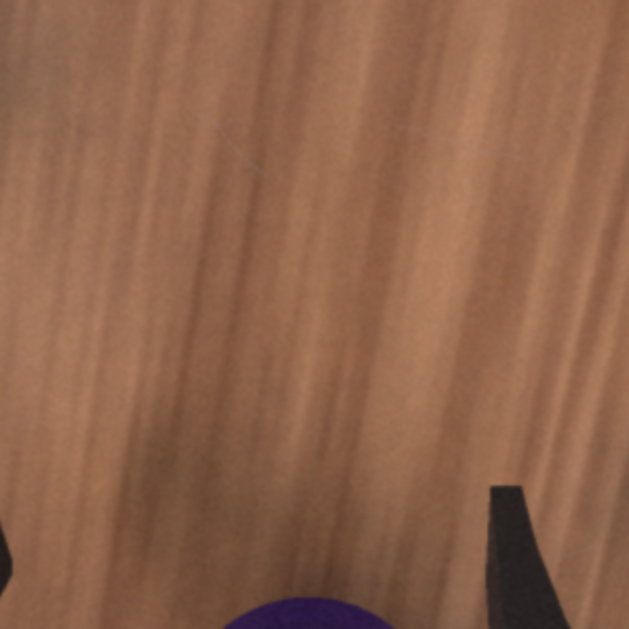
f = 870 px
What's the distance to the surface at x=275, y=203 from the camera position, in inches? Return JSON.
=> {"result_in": 5.0}
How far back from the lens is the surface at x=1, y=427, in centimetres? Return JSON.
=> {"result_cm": 13.0}
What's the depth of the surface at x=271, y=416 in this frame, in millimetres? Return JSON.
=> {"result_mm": 129}
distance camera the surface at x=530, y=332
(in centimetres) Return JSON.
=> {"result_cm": 12.7}
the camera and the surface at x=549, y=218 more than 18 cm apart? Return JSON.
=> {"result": false}
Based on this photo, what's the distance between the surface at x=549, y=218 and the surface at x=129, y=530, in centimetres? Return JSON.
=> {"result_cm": 7.8}
